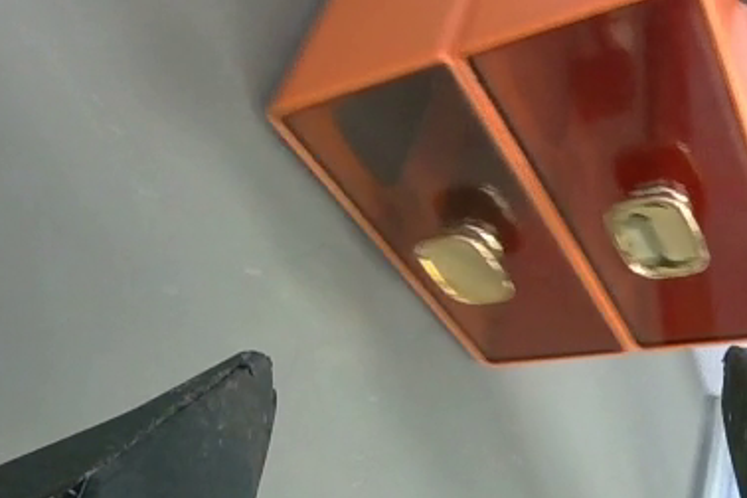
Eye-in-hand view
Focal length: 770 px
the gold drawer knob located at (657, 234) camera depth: 0.251 meters
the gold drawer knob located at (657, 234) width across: 0.027 meters
